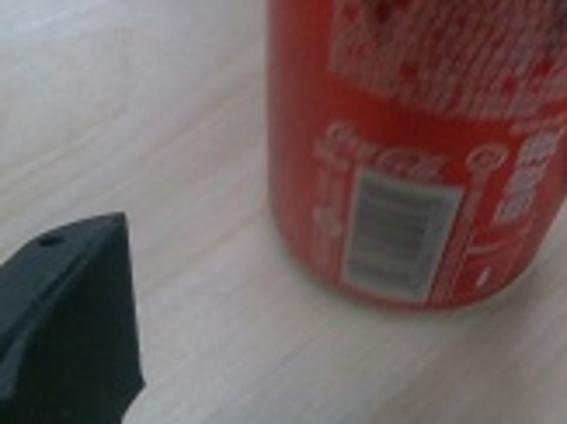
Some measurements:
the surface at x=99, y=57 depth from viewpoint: 18 centimetres
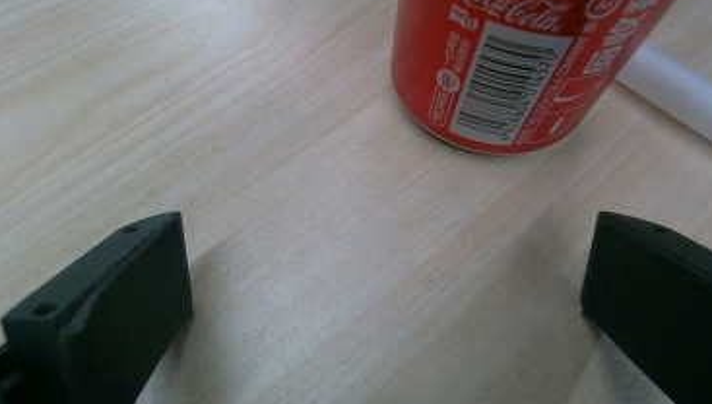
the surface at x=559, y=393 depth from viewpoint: 9 centimetres
